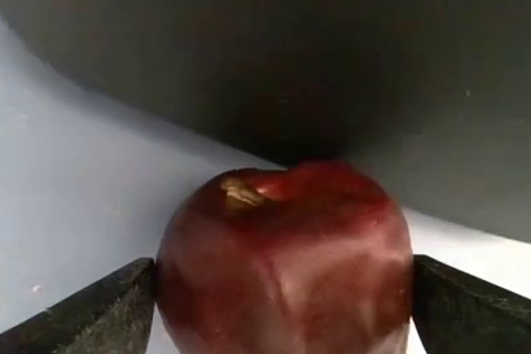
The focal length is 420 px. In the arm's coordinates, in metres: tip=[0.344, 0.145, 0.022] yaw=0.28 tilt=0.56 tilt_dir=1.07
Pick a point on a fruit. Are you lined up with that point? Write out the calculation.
Fruit: pixel (285, 252)
Going straight down, the gripper lands at: (277, 279)
Gap right in the image ~ -0.009 m
Gap up in the image ~ 0.009 m
Image right, in the arm's axes = (cos(yaw), sin(yaw)) = (cos(0.28), sin(0.28)) = (0.961, 0.276)
Image up, in the arm's axes = (-sin(yaw), cos(yaw)) = (-0.276, 0.961)
Move = gap right * image right + gap up * image up = -0.009 * (0.961, 0.276) + 0.009 * (-0.276, 0.961) = (-0.011, 0.006) m
Target = tip + move = (0.344, 0.145) + (-0.011, 0.006) = (0.333, 0.151) m
Length of the move = sqrt((-0.011)**2 + 0.006**2) = 0.013 m
Lined up (within 0.02 m)? 0.013 < 0.02, so yes
